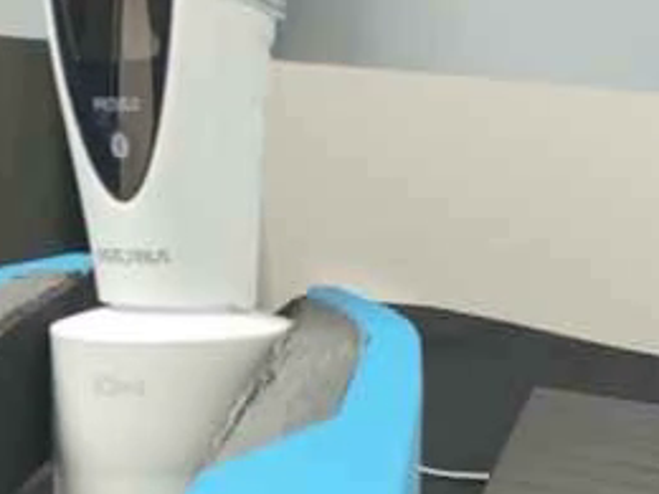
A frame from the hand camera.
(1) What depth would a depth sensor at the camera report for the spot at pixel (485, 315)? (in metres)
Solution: 1.16m.
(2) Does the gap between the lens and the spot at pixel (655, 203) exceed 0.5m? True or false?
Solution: True.
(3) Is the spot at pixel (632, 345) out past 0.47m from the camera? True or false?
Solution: True.
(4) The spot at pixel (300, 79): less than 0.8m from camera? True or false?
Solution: False.
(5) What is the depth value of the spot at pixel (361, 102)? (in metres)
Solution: 1.14m.
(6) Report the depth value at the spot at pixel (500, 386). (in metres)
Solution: 1.02m.
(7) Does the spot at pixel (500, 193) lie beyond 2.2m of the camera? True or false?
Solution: False.
